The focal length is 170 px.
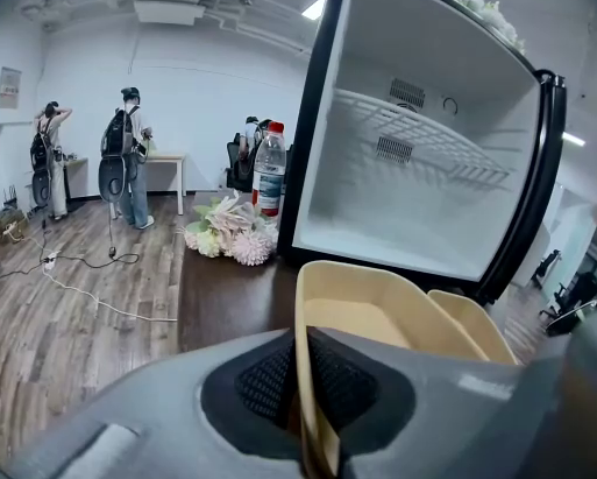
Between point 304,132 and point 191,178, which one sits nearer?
point 304,132

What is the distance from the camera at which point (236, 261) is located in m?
0.269

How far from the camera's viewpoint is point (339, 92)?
188mm

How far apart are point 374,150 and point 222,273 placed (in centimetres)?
40.5

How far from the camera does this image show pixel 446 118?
303 millimetres

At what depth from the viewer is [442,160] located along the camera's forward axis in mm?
350

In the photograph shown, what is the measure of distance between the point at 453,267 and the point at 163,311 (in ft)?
4.418

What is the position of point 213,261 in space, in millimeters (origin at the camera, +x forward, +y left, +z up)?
(258, 132, -34)

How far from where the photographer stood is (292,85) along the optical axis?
2501 millimetres

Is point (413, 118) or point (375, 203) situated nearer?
point (413, 118)

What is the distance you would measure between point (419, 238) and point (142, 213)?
7.755 feet

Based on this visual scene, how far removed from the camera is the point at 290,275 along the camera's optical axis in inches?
10.38

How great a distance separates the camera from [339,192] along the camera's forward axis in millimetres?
414

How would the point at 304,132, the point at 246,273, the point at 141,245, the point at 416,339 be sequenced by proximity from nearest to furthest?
the point at 416,339
the point at 304,132
the point at 246,273
the point at 141,245

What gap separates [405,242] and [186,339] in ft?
1.265

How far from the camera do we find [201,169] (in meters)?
2.652

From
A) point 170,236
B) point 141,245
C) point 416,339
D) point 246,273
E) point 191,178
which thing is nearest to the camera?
point 416,339

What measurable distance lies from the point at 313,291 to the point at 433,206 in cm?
44.0

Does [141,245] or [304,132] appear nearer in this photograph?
[304,132]

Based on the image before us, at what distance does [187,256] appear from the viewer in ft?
0.831

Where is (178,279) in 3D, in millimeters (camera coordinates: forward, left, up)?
(1157, 893, -293)

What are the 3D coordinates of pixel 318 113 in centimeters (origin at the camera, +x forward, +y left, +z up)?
(17.9, -2.2, 14.7)

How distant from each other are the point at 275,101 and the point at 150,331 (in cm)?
341.0
